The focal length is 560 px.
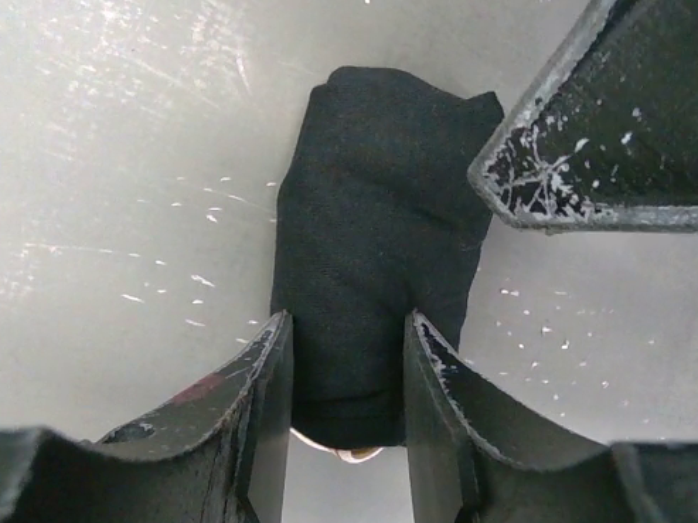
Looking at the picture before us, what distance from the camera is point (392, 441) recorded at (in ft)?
0.498

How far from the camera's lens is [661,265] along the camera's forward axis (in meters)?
0.208

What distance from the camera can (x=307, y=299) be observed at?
14.4 centimetres

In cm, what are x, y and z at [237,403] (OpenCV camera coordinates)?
(-1.7, 2.2, 8.8)

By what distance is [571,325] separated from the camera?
20.3 cm

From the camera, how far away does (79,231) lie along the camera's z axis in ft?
0.490

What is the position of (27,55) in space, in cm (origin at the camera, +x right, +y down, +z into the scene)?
(-7.9, -5.1, 13.7)

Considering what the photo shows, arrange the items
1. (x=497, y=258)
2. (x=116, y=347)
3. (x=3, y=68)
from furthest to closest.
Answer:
(x=497, y=258) > (x=116, y=347) > (x=3, y=68)

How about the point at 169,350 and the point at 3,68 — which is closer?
the point at 3,68

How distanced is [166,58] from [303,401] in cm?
9.7

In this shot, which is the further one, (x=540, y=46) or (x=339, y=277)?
(x=540, y=46)

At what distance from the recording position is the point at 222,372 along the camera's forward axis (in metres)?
0.102

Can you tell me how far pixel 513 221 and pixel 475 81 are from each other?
9.9cm

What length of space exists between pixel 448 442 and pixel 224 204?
10.5cm

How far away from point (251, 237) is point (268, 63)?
4.9 cm

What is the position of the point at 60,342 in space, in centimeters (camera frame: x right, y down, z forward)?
(-8.0, 2.2, 15.5)

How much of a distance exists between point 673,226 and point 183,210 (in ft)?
0.405

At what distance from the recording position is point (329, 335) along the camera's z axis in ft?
0.474

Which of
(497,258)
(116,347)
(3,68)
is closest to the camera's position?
(3,68)

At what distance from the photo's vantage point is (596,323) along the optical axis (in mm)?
206

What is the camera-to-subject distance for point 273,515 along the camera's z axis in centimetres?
10.4

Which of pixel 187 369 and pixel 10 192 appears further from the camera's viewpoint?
pixel 187 369

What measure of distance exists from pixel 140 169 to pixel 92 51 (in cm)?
3.1
